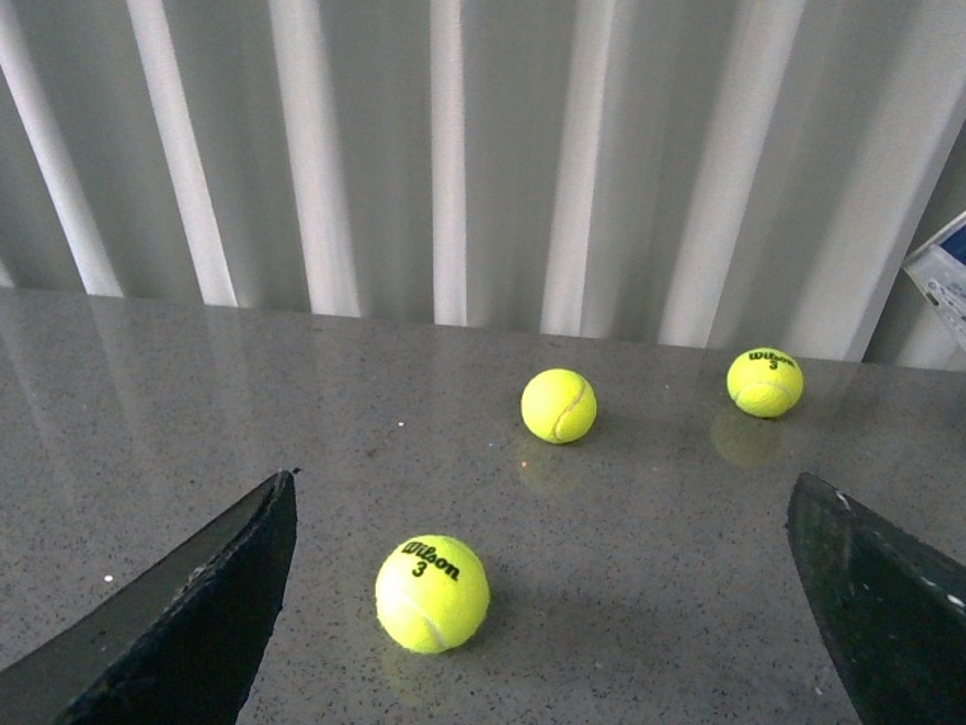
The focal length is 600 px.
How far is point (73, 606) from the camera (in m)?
0.38
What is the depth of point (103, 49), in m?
0.63
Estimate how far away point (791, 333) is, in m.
0.72
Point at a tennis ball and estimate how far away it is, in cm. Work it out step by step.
Position in the image: (430, 582)
Edge pixels: (432, 535), (432, 653)
Apparent size = 653 - 535 = 118 px
True size ≈ 6.6 cm
Depth = focal length * true size / apparent size = 600 * 6.6 / 118 = 33.6 cm
